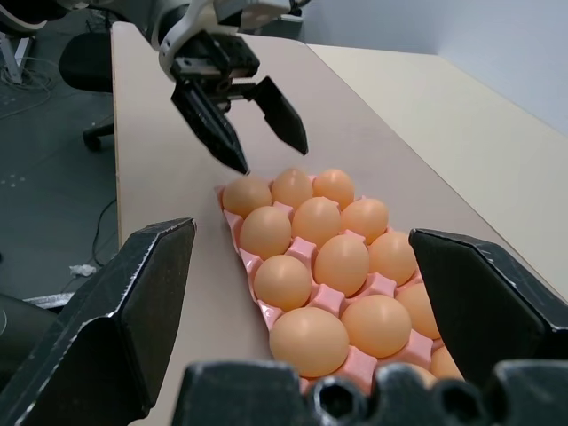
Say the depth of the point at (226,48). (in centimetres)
26.0 cm
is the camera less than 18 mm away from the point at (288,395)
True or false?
false
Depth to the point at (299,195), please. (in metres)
0.321 m
